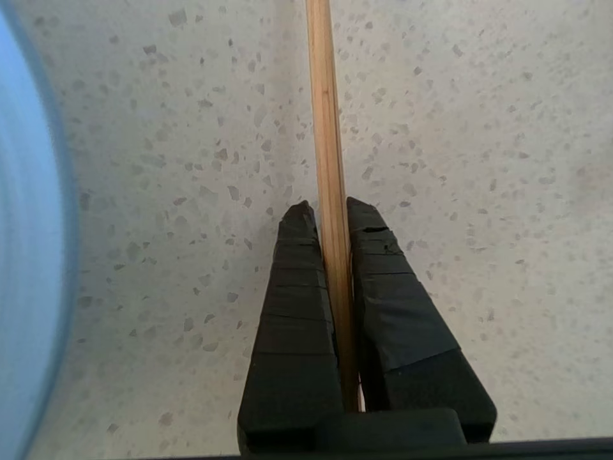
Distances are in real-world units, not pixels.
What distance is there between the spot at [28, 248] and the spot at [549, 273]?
181 millimetres.
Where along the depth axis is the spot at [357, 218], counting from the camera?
121 millimetres.
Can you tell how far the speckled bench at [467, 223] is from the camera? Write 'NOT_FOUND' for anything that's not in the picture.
159 millimetres.
